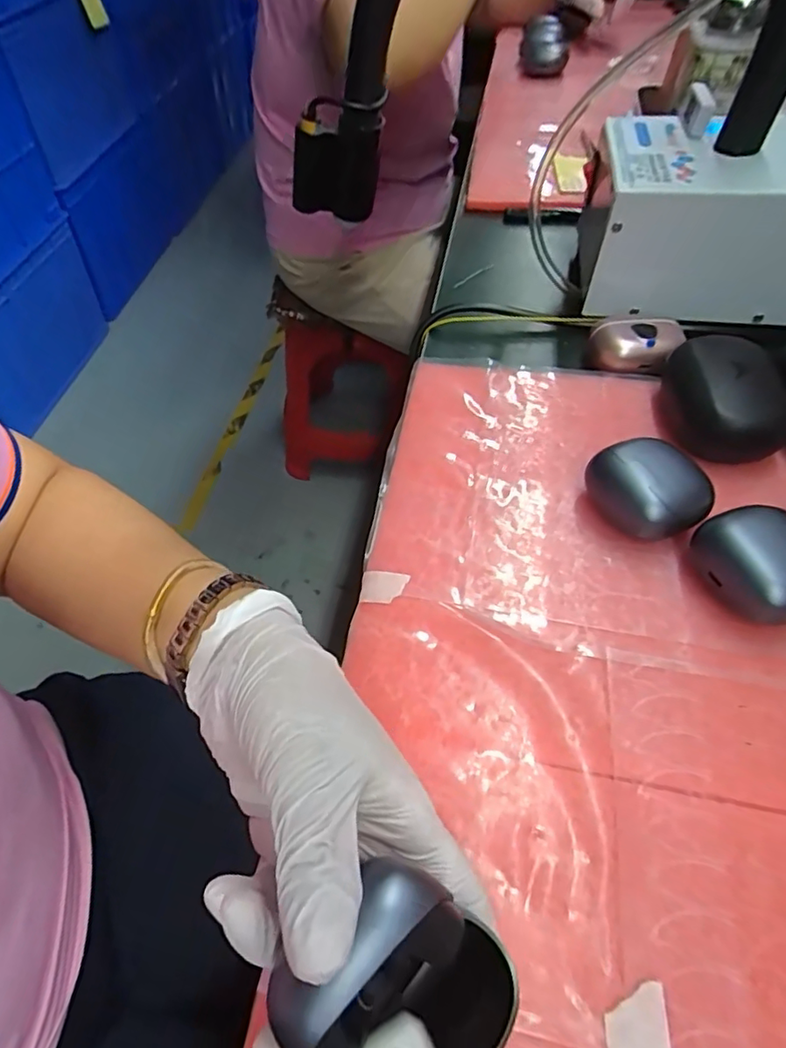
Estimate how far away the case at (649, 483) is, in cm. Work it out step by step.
Edges: (585, 489), (713, 489)
Physical size ~ 6.7 cm
Size in pixels = 713 - 585 = 128 px
Focal length ~ 560 px
Depth = focal length * physical size / size in pixels = 560 * 6.7 / 128 = 29.3 cm
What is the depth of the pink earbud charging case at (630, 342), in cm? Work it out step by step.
Edges: (588, 339), (684, 341)
Physical size ~ 6.5 cm
Size in pixels = sqrt((684 - 588)**2 + (341 - 339)**2) = 96 px
Depth = focal length * physical size / size in pixels = 560 * 6.5 / 96 = 37.9 cm
